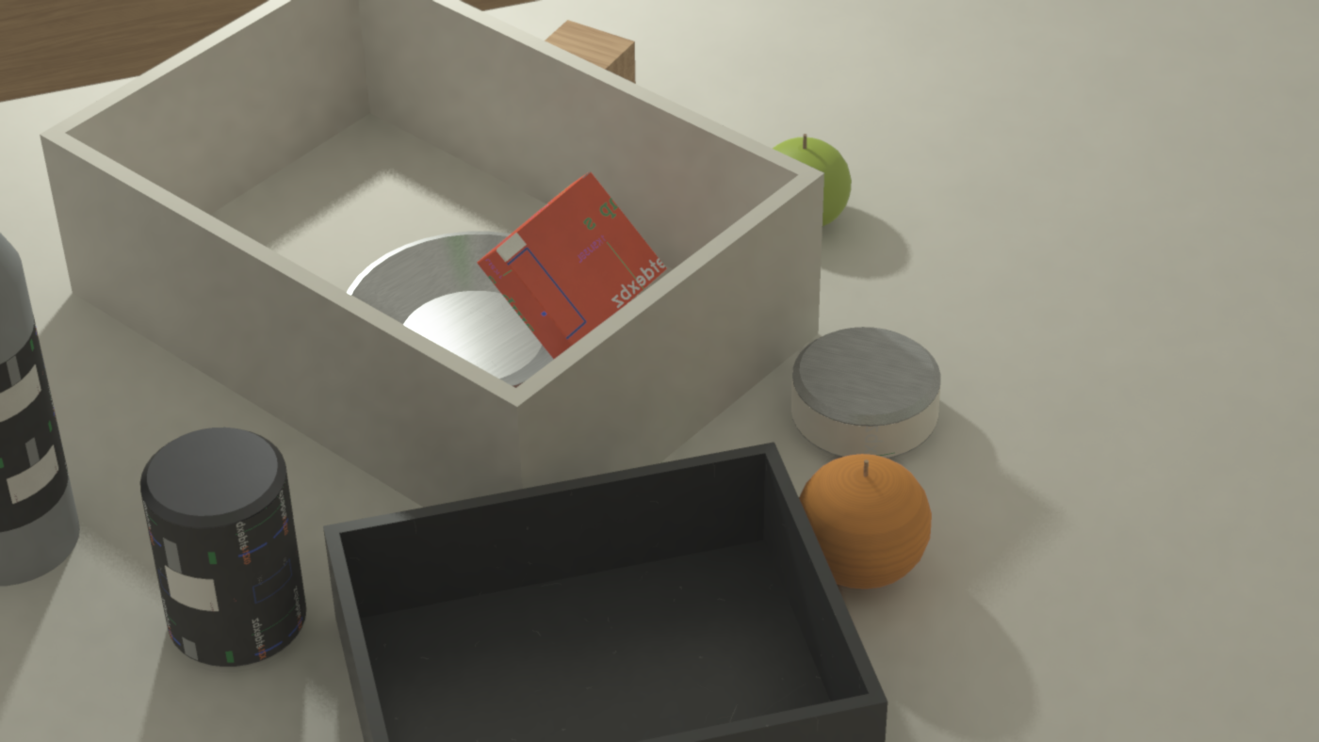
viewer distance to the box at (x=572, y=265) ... 1.50 m.
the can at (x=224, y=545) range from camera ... 1.30 m.
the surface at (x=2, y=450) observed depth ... 1.35 m.
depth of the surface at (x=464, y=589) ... 1.39 m.
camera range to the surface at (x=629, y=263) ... 1.52 m.
